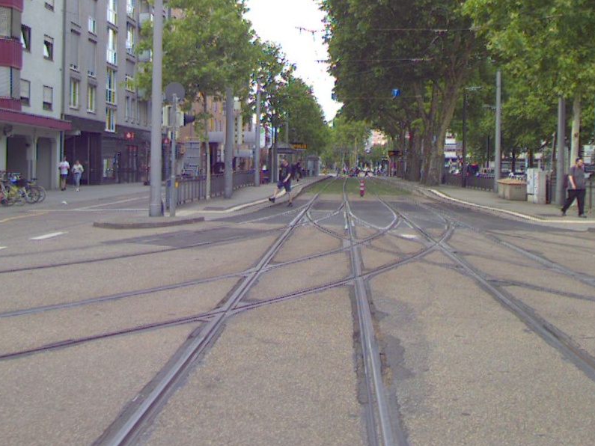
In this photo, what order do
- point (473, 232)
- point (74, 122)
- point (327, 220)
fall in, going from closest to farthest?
1. point (473, 232)
2. point (327, 220)
3. point (74, 122)

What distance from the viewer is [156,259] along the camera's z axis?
10.6m

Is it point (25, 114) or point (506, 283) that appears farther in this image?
point (25, 114)

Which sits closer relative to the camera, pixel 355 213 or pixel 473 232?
pixel 473 232

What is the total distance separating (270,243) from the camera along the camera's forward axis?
13194 mm

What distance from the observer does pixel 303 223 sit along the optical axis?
17.7 m

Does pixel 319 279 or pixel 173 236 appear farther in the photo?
pixel 173 236

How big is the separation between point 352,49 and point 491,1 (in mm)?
21511

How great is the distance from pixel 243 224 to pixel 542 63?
15.5 meters

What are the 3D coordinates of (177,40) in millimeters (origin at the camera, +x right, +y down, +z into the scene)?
(-4259, -6221, 25461)

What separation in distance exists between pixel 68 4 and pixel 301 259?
37986mm

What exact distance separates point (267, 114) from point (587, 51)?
30713 millimetres

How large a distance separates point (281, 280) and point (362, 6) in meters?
34.8

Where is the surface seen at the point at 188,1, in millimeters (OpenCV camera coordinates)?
(-4066, -7882, 26485)

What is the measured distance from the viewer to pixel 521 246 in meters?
14.0

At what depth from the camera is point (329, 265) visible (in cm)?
1085

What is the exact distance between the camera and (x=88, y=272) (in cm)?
925

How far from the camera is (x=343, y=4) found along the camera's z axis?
46870 mm

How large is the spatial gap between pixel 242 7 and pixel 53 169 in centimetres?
1964

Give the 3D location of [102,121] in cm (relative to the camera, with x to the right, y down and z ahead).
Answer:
(-1413, -697, 5169)

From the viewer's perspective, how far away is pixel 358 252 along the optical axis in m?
12.3

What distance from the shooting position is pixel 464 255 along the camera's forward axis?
12.5 m

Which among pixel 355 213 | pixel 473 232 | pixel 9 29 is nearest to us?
pixel 473 232
